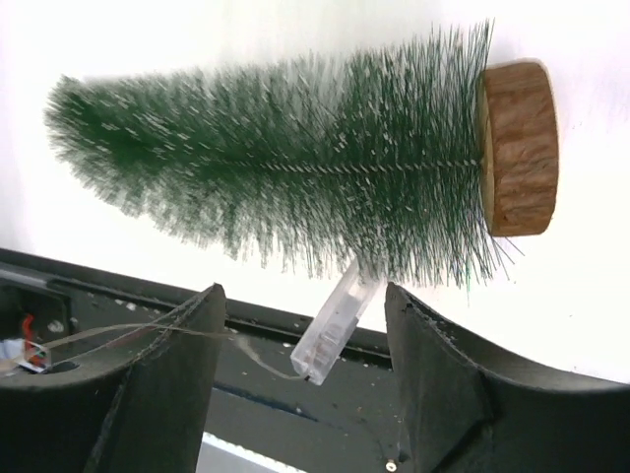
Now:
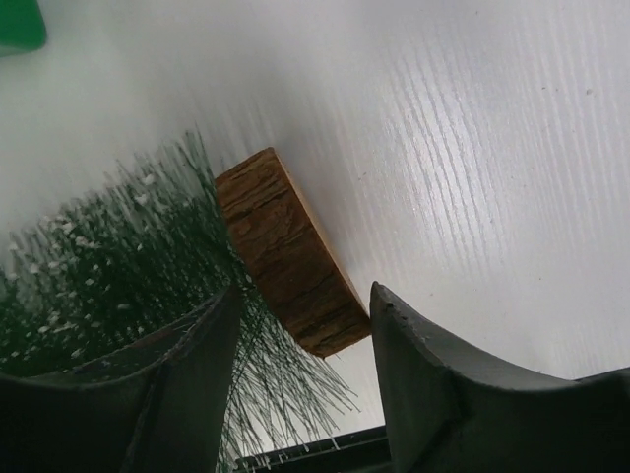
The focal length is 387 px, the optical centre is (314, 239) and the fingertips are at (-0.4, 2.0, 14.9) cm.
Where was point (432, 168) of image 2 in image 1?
out of view
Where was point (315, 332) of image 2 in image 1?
[515, 197]
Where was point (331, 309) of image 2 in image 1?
[539, 183]
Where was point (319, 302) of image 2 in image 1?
[533, 172]
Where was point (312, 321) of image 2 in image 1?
[518, 187]
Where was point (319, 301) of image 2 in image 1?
[534, 172]
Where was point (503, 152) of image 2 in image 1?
out of view
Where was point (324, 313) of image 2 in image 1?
[531, 184]
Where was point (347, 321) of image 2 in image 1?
[542, 201]
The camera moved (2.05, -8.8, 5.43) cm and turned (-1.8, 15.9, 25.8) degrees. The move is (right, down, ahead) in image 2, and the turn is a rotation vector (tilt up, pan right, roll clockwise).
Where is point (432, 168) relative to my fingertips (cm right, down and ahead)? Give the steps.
In image 1: out of view, so can't triangulate
Depth by eye ~ 18.6 cm
Right of the camera = (x - centre x) * depth / focal length = (432 - 314) * 18.6 / 387 = 5.7 cm
Down from the camera = (y - centre y) * depth / focal length = (168 - 239) * 18.6 / 387 = -3.4 cm
From the fingertips = (right, down, depth) - fingertips = (5.7, -3.4, 18.6) - (-0.4, 2.0, 14.9) = (6.1, -5.4, 3.7) cm
Would the fingertips close on that exact spot? no
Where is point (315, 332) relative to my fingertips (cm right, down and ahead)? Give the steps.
In image 1: (515, 197)
Lens distortion: small
Corrected for the turn = (515, 197) rotated by (1.8, -15.9, -25.8) degrees = (361, 135)
Shift in y = 135 - 332 = -197 px
Pixels from centre = 135 - 239 = -104 px
Depth = (focal length * move down - pixels from centre * move ahead) / shift = (387 * (-8.8) - (-104) * 5.43) / (-197) = (-3405.6 - (-564.72)) / (-197) = -2840.88 / (-197) = 14.4 cm
Right of the camera = (x - centre x) * depth / focal length = (315 - 314) * 14.4 / 387 = 0.0 cm
Down from the camera = (y - centre y) * depth / focal length = (332 - 239) * 14.4 / 387 = 3.5 cm
From the fingertips = (right, down, depth) - fingertips = (0.0, 3.5, 14.4) - (-0.4, 2.0, 14.9) = (0.4, 1.5, -0.5) cm
Would the fingertips close on that exact spot? yes
